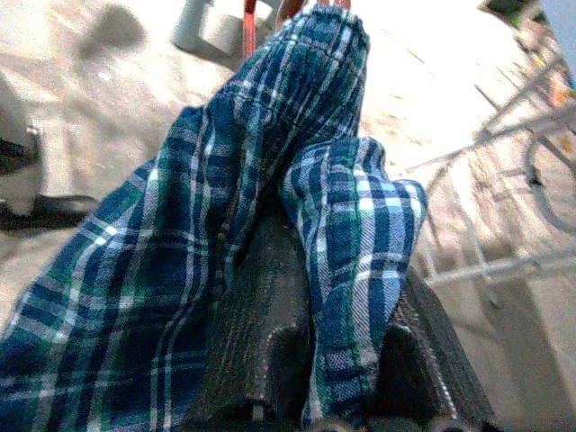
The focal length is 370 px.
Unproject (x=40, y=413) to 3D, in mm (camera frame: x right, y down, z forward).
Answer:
(-46, 38, 68)

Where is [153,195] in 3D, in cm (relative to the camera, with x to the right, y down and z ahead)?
(-2.8, -0.3, 7.5)

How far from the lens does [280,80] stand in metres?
0.084

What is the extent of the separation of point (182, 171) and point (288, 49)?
37mm

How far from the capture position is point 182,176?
0.255 feet

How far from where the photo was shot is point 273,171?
0.086m

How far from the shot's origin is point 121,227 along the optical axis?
0.244 ft

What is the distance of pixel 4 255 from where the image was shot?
27.34 inches

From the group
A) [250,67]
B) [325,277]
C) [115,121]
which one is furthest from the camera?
[115,121]

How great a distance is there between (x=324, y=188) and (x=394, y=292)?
0.023 metres

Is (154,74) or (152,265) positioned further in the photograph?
(154,74)

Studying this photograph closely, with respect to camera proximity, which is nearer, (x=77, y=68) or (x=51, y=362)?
(x=51, y=362)

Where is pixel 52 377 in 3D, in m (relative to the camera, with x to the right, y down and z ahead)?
(-0.045, 0.031, 0.069)

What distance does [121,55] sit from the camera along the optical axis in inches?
37.63

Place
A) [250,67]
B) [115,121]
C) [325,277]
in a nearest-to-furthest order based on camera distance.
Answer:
[325,277], [250,67], [115,121]

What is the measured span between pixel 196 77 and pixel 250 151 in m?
1.046

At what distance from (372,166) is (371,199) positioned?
0.015m

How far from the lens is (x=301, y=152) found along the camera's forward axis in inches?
3.31

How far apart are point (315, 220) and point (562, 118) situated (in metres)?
1.027

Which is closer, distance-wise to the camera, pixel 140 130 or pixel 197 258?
pixel 197 258

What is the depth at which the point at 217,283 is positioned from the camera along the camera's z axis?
8.1 cm

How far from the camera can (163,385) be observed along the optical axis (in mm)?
76

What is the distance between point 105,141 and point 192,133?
903 millimetres
